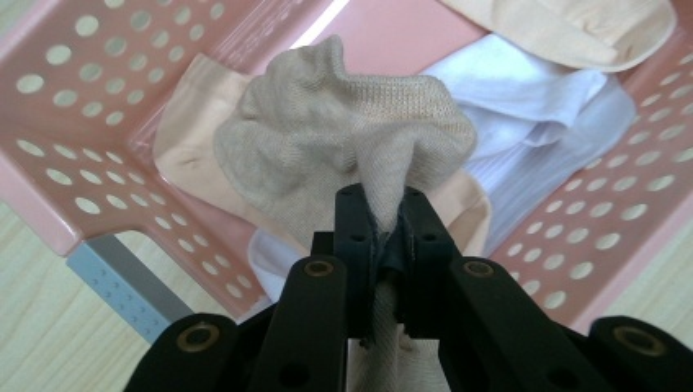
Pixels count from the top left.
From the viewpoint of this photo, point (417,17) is 20.2 centimetres away.
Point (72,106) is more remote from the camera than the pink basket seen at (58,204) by 3.3 centimetres.
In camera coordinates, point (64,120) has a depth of 15.3 centimetres.
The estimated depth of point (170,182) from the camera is 19.1 centimetres.
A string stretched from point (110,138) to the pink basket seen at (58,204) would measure 7.7 centimetres.
